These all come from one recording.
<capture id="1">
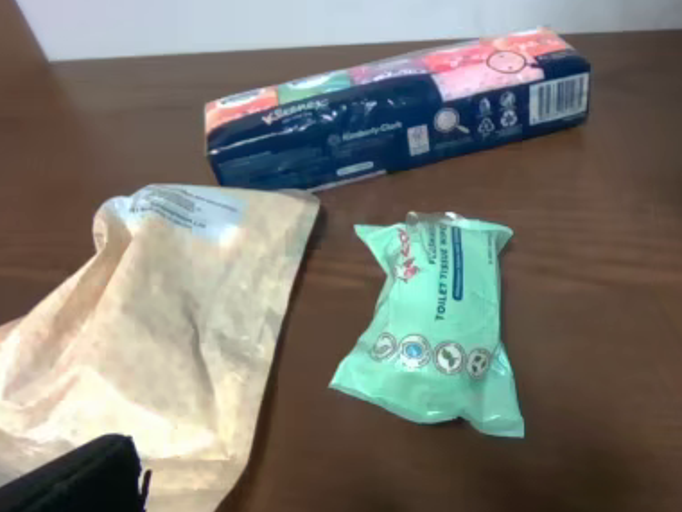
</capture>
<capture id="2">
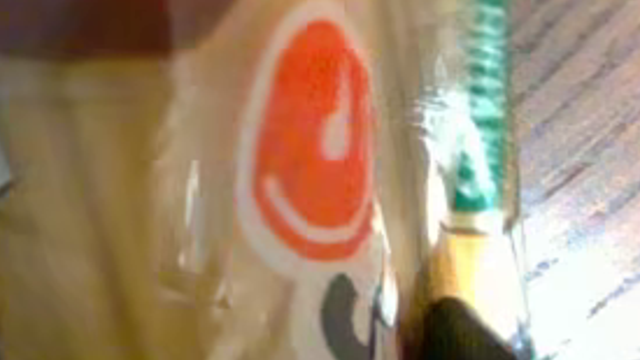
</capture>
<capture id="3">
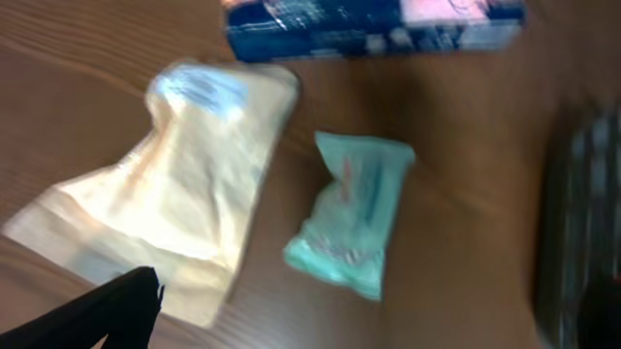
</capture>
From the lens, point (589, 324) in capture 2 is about 109 mm away.
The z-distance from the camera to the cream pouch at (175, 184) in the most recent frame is 245 mm.
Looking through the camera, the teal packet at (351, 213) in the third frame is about 236 mm away.
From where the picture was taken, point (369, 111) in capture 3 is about 307 mm away.
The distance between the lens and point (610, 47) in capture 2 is 95 mm.
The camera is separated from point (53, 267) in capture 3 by 272 mm.
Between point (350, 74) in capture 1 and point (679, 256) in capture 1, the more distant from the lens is point (350, 74) in capture 1.
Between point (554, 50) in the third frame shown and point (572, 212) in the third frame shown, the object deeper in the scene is point (554, 50) in the third frame shown.
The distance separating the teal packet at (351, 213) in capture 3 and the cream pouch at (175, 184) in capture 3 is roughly 139 mm.
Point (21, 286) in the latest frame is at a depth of 268 mm.
